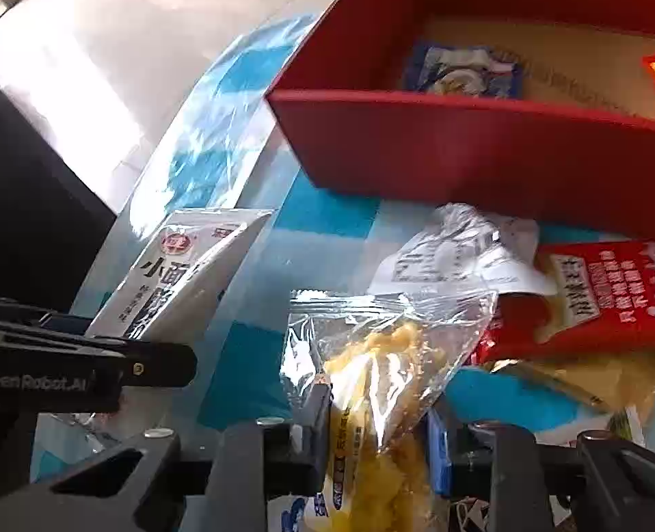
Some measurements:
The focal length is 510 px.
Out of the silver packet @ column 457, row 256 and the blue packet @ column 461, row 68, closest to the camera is the silver packet.
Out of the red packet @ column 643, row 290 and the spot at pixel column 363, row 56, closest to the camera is the red packet @ column 643, row 290.
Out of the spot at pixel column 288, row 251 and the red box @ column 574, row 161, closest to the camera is the red box @ column 574, row 161.
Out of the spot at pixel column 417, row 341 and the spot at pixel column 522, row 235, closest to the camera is the spot at pixel column 417, row 341.
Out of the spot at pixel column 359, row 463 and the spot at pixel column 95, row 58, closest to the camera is the spot at pixel column 359, row 463.
